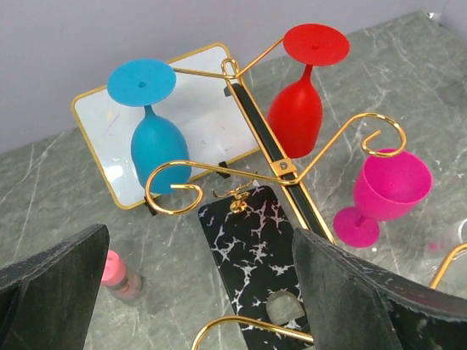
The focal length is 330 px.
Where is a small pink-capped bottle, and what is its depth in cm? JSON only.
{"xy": [122, 282], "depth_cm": 45.9}
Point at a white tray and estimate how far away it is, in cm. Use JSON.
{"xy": [212, 123], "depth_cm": 60.7}
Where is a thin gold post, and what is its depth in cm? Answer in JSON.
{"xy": [300, 335], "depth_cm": 21.9}
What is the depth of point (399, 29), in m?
0.80
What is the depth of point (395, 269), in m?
0.52
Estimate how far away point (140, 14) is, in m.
0.58
